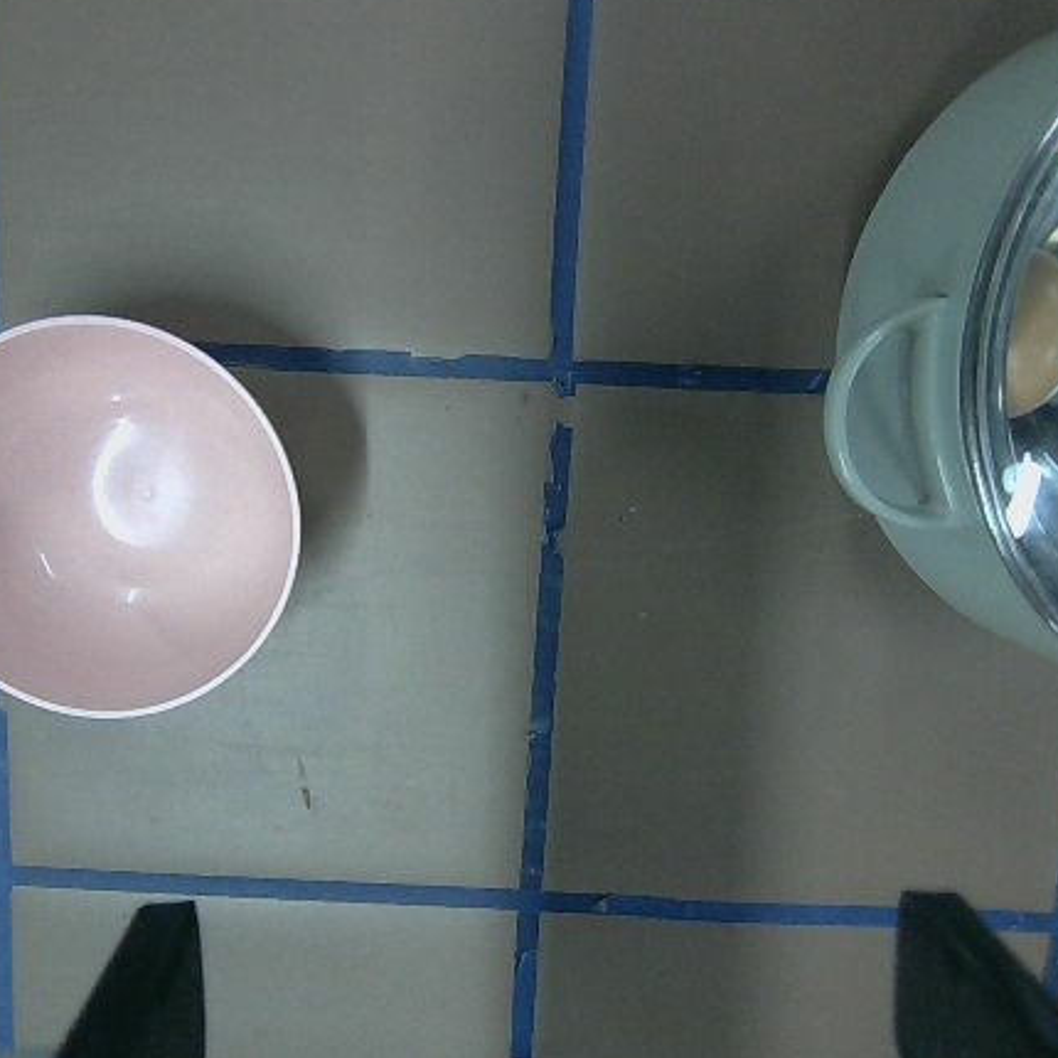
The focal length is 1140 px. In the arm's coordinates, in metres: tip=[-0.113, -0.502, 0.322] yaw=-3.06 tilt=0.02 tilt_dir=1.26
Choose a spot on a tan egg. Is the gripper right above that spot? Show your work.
Tan egg: at (1049, 316)
Going straight down, the gripper lands at: (493, 552)
Gap right in the picture ≈ 0.191 m
Gap up in the picture ≈ 0.091 m
Picture right, in the arm's axes = (cos(yaw), sin(yaw)) = (cos(-3.06), sin(-3.06)) = (-0.997, -0.082)
Picture up, in the arm's axes = (-sin(yaw), cos(yaw)) = (0.082, -0.997)
Move = gap right × picture right + gap up × picture up = 0.191 × (-0.997, -0.082) + 0.091 × (0.082, -0.997) = (-0.183, -0.106) m
Goal = tip + move = (-0.113, -0.502) + (-0.183, -0.106) = (-0.296, -0.608) m
Length of the move = √((-0.183)² + (-0.106)²) = 0.211 m
Lined up (within 0.02 m)? 0.211 ≥ 0.02, so no
